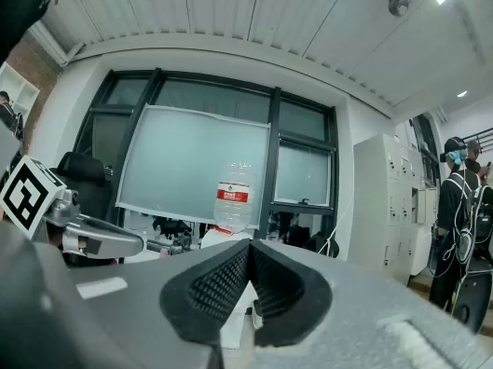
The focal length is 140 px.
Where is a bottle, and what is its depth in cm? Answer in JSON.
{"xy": [233, 208], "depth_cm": 76.5}
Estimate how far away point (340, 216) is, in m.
1.422
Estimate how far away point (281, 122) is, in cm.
174.5
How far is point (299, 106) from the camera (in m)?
1.850
